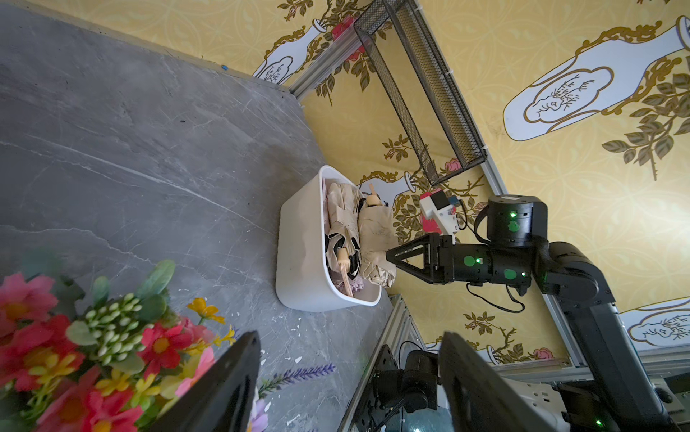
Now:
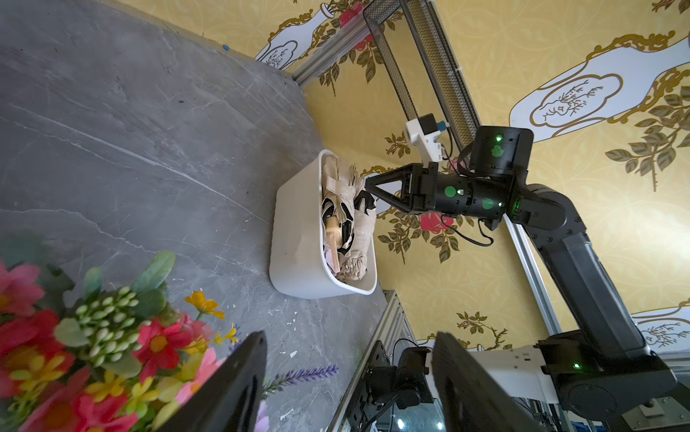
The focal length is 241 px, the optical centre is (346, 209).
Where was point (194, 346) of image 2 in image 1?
[195, 348]
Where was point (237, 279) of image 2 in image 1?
[240, 288]
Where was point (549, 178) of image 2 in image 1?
[547, 173]
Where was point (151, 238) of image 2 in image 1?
[157, 251]
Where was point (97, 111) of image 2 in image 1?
[105, 136]
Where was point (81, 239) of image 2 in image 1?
[92, 255]
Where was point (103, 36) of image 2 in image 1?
[109, 66]
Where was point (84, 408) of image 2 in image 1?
[93, 403]
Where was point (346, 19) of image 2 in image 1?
[338, 32]
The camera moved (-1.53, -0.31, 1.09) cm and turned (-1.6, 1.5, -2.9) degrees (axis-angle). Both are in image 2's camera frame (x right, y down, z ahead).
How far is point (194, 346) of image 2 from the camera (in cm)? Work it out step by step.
Same point in image 1: (195, 348)
Lens distortion: small, but non-square pixels can throw off triangulation
Estimated depth ≈ 15.1 cm
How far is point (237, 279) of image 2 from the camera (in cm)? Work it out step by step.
Same point in image 1: (240, 288)
Lens distortion: small
Corrected for the turn = (240, 288) rotated by (1.6, -1.5, 2.9) degrees = (230, 276)
Disparity in x = 230 − 237 = -7 px, too small to triangulate
Estimated depth ≈ 37.0 cm
